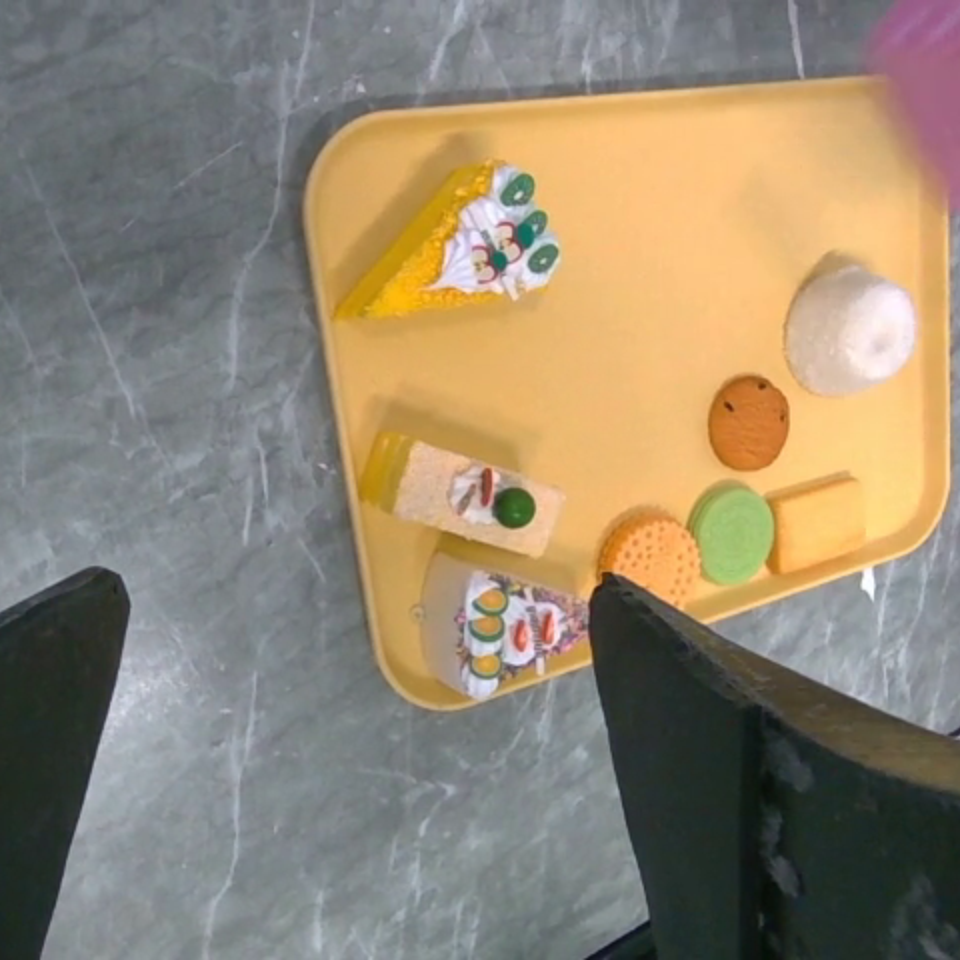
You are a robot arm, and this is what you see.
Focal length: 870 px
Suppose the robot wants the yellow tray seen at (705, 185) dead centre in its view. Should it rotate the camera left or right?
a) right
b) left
a)

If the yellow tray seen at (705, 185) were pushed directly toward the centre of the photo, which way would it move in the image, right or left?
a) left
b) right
a)

